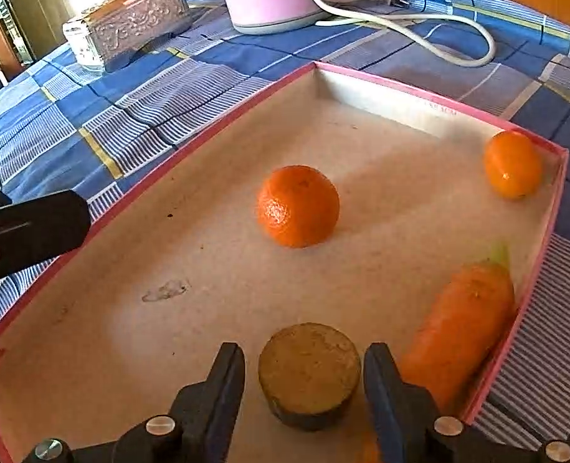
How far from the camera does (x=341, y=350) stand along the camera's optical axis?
12.8cm

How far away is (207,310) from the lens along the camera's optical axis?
0.581 feet

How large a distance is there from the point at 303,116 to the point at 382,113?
5.6cm

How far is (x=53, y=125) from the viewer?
0.396m

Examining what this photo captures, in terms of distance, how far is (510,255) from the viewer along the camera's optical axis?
16.6cm

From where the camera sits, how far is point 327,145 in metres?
0.243

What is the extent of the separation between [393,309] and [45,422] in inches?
7.10

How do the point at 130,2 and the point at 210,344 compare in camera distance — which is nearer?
the point at 210,344

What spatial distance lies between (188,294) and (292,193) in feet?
0.235

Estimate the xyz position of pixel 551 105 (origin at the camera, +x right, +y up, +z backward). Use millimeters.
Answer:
(215, 107, -245)

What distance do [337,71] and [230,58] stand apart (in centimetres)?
17.3

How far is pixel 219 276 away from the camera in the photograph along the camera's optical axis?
18.9 centimetres

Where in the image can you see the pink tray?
[531, 269]

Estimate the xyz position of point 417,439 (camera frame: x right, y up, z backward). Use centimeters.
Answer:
(2.8, -4.3, -6.9)

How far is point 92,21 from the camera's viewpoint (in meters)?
0.421

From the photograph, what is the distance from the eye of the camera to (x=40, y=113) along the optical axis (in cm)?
44.8

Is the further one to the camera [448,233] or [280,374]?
[448,233]

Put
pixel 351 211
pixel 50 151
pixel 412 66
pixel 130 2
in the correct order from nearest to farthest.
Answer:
pixel 351 211
pixel 412 66
pixel 50 151
pixel 130 2

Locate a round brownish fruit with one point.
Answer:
(309, 374)
